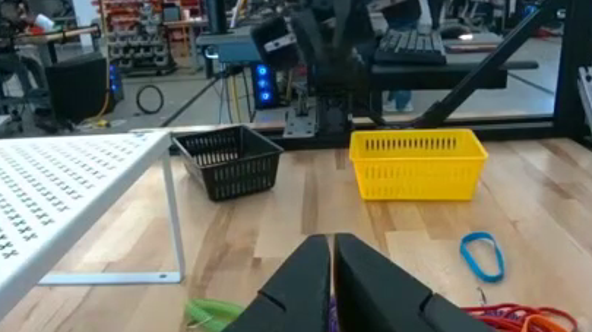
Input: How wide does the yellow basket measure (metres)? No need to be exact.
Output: 0.14 meters
